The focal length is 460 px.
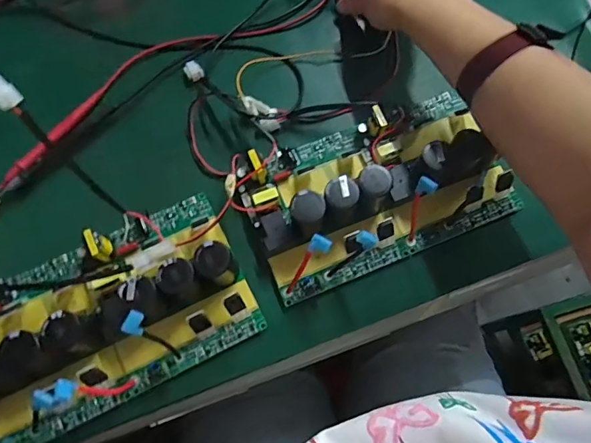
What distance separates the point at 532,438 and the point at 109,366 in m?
0.32

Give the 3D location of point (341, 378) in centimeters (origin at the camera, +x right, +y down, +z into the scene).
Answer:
(6.2, 21.2, 61.3)

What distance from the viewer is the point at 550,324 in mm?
744

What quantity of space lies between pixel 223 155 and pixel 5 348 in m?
0.23

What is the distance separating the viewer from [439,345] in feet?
1.81

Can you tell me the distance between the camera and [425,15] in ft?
1.20

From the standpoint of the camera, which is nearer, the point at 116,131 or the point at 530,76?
the point at 530,76

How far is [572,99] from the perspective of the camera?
11.22 inches

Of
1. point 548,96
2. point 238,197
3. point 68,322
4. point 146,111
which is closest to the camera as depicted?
point 548,96

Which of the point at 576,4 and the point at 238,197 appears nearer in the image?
the point at 238,197

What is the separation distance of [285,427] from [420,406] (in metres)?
0.35

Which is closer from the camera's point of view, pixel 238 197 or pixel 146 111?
pixel 238 197

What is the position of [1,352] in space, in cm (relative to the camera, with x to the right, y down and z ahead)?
(-21.0, 9.4, 33.6)

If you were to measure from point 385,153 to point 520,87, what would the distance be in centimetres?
13.1

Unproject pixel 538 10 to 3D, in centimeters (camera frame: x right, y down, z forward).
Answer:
(28.0, -24.3, 51.3)

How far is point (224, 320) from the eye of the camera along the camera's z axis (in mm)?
393

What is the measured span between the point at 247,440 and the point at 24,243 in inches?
13.63

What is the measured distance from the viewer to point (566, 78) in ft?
0.96

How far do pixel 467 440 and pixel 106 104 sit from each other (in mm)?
423

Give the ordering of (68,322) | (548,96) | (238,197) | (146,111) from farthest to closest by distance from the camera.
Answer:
(146,111)
(238,197)
(68,322)
(548,96)

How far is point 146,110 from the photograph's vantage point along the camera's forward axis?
0.46m

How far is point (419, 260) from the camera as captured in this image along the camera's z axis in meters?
0.41

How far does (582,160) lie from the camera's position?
288 millimetres
